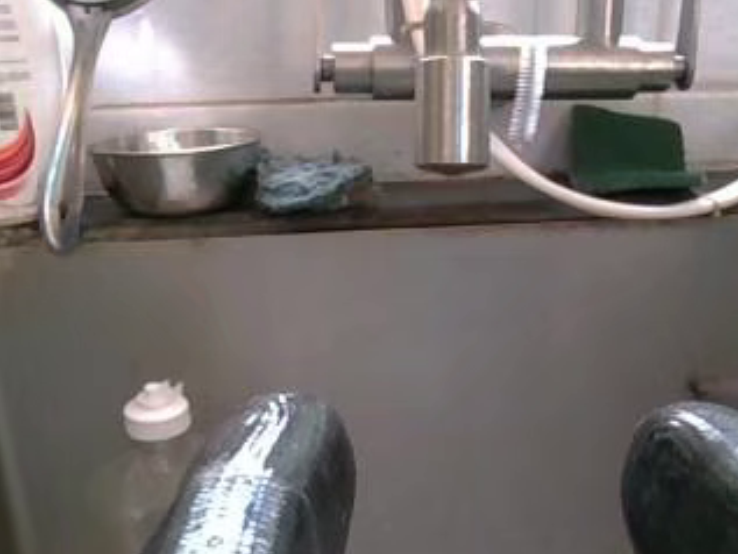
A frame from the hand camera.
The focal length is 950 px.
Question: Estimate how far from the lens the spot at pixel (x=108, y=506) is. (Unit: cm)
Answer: 43 cm.

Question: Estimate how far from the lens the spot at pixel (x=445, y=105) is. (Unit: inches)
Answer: 11 in.

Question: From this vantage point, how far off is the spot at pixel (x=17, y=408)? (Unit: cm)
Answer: 48 cm.

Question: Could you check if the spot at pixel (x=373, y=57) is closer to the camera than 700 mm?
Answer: Yes.

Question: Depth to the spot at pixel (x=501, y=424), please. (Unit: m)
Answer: 0.50 m.

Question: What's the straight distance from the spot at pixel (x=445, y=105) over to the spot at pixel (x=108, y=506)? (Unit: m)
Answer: 0.25 m.

